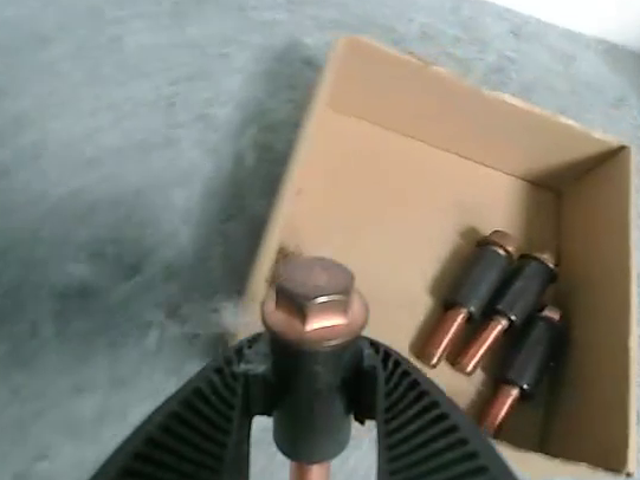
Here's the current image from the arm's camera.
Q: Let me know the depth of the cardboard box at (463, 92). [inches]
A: The depth is 10.0 in.
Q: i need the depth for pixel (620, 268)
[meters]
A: Pixel (620, 268) sits about 0.237 m away.
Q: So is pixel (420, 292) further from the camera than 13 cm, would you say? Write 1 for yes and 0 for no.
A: 1
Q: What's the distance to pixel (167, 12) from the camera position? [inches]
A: Estimated at 11.4 in.
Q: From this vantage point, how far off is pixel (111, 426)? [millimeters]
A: About 204 mm.
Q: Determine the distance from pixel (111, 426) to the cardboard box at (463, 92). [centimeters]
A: Best guess: 21.0 cm.
